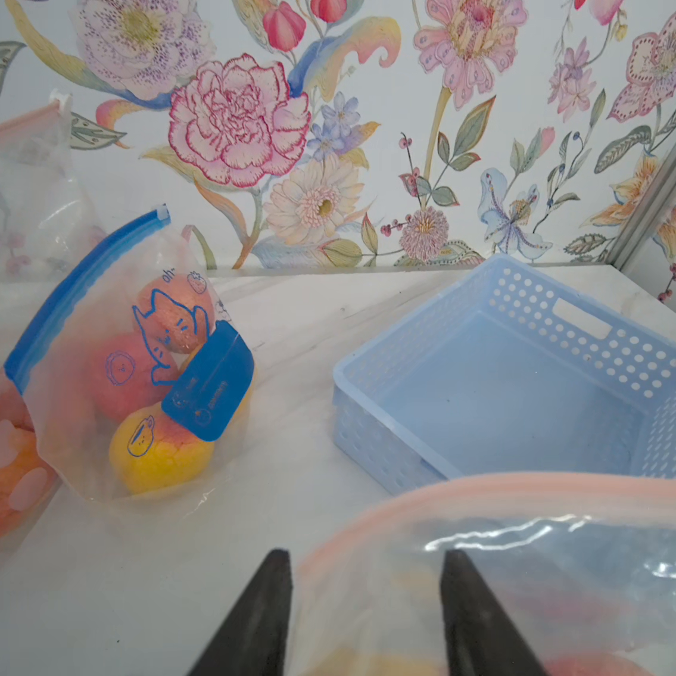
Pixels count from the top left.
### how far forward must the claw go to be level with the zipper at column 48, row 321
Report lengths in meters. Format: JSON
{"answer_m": 0.113}

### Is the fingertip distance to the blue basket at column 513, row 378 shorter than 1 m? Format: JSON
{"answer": true}

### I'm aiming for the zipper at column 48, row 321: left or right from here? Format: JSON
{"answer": "left"}

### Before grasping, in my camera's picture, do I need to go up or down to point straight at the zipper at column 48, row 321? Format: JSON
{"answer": "up"}

